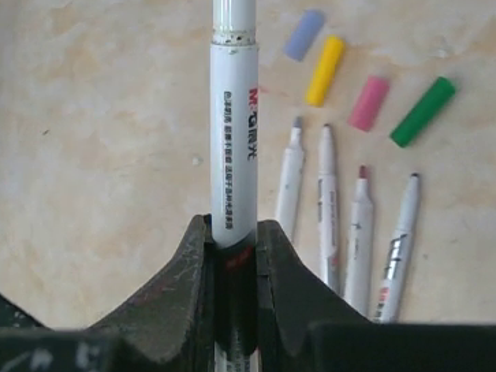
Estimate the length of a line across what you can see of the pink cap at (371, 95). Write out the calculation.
Actual size ~ 3.1 cm
Opposite edges: (358, 127), (380, 77)
Size in pixels = sqrt((380 - 358)**2 + (127 - 77)**2) = 55 px
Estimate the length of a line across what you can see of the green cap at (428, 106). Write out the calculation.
Actual size ~ 4.2 cm
Opposite edges: (396, 143), (450, 81)
Size in pixels = sqrt((450 - 396)**2 + (143 - 81)**2) = 82 px
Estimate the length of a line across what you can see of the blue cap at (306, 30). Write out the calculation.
Actual size ~ 3.3 cm
Opposite edges: (291, 58), (317, 11)
Size in pixels = sqrt((317 - 291)**2 + (58 - 11)**2) = 54 px
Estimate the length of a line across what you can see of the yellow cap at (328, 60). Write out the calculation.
Actual size ~ 4.2 cm
Opposite edges: (311, 104), (338, 37)
Size in pixels = sqrt((338 - 311)**2 + (104 - 37)**2) = 72 px
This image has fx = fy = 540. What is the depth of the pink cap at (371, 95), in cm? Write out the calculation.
Depth = focal length * actual size / size in pixels = 540 * 3.1 / 55 = 30.4 cm
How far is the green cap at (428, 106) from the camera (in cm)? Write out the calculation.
Depth = focal length * actual size / size in pixels = 540 * 4.2 / 82 = 27.7 cm
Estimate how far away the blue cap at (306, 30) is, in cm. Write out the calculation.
Depth = focal length * actual size / size in pixels = 540 * 3.3 / 54 = 33.0 cm
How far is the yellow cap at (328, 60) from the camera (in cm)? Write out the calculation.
Depth = focal length * actual size / size in pixels = 540 * 4.2 / 72 = 31.5 cm
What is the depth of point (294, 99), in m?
0.34
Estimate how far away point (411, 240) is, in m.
0.29
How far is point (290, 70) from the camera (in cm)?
33.9
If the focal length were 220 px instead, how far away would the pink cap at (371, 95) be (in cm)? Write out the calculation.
Depth = focal length * actual size / size in pixels = 220 * 3.1 / 55 = 12.4 cm
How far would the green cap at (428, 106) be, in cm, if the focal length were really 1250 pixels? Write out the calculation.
Depth = focal length * actual size / size in pixels = 1250 * 4.2 / 82 = 64.0 cm
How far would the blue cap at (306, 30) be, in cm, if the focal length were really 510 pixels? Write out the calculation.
Depth = focal length * actual size / size in pixels = 510 * 3.3 / 54 = 31.2 cm
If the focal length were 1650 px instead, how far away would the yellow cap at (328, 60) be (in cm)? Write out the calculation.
Depth = focal length * actual size / size in pixels = 1650 * 4.2 / 72 = 96.2 cm
